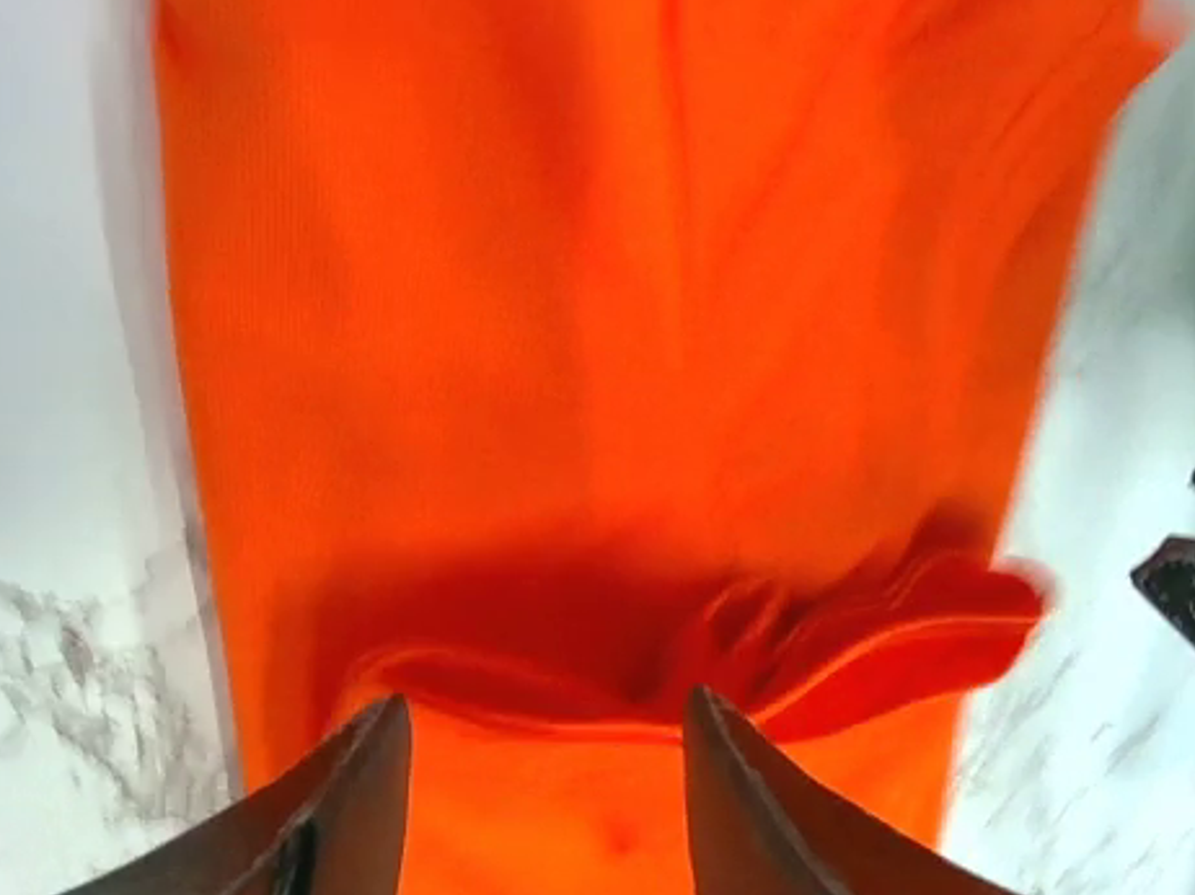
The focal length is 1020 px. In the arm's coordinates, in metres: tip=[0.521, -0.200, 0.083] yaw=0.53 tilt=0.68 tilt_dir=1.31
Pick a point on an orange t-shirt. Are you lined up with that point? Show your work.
Orange t-shirt: pixel (616, 293)
Where the gripper would land, going straight down: (380, 563)
Offset right in the image ≈ 0.054 m
Offset up in the image ≈ 0.048 m
Image right, in the arm's axes = (cos(yaw), sin(yaw)) = (cos(0.53), sin(0.53)) = (0.863, 0.506)
Image up, in the arm's axes = (-sin(yaw), cos(yaw)) = (-0.506, 0.863)
Move = offset right * image right + offset up * image up = 0.054 * (0.863, 0.506) + 0.048 * (-0.506, 0.863) = (0.022, 0.069) m
Target = tip + move = (0.521, -0.200) + (0.022, 0.069) = (0.543, -0.131) m
Length of the move = sqrt(0.022^2 + 0.069^2) = 0.072 m
Lined up (within 0.02 m)? 0.072 >= 0.02, so no
